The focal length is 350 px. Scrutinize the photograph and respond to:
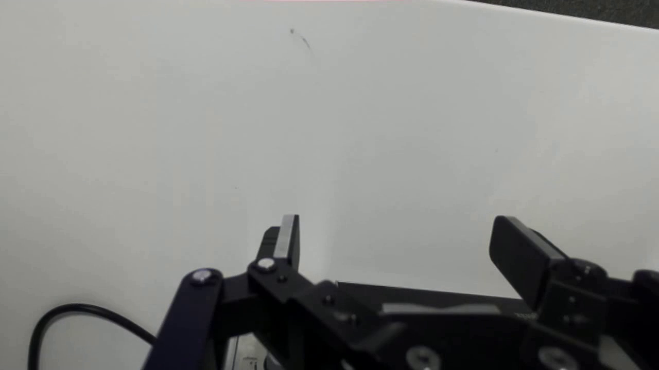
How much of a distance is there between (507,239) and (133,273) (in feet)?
0.963

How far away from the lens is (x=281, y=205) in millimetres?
305

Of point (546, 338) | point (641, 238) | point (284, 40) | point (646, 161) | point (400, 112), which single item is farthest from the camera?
point (641, 238)

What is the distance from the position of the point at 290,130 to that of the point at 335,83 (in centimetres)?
5.2

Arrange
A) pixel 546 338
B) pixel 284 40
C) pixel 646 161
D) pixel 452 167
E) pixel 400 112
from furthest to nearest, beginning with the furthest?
pixel 646 161 > pixel 452 167 > pixel 400 112 > pixel 284 40 > pixel 546 338

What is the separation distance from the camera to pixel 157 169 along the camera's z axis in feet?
0.928

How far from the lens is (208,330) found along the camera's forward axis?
0.281 ft

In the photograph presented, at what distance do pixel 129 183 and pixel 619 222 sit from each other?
0.462m

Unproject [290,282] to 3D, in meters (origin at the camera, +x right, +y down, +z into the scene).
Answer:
(-0.010, 0.029, 0.104)

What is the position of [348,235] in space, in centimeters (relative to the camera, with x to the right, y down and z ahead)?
(2.2, 4.6, 32.1)

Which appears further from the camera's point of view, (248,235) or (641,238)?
(641,238)

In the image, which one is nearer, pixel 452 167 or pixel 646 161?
pixel 452 167

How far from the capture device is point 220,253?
0.310 m

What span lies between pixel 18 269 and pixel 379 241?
306mm

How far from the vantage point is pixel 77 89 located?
0.852 feet

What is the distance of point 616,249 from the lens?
365 millimetres

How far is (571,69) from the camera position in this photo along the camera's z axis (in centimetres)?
30.4

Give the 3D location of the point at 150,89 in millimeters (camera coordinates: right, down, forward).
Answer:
(-131, -72, 266)

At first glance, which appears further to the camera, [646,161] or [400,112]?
[646,161]

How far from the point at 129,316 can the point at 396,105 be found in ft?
0.980

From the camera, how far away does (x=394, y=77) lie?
28.6 cm

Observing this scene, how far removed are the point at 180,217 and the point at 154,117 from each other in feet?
0.276

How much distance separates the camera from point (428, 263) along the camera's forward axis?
1.118ft
